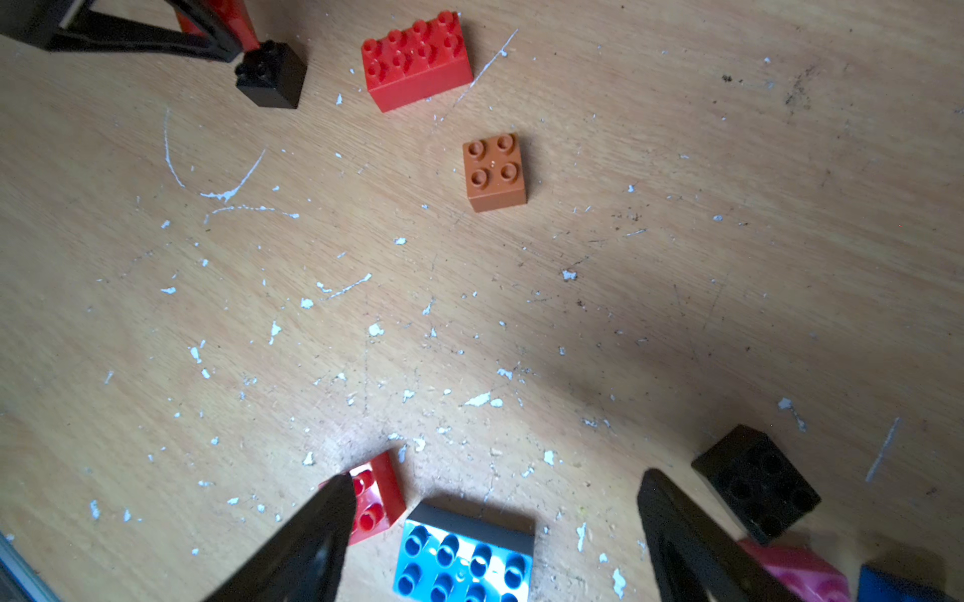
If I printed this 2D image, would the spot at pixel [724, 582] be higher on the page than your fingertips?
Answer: no
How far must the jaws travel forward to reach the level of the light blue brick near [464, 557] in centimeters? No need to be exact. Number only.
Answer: 3
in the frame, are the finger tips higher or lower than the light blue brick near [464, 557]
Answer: higher
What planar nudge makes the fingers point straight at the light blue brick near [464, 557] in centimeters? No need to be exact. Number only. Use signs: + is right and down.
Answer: [-1, 8]
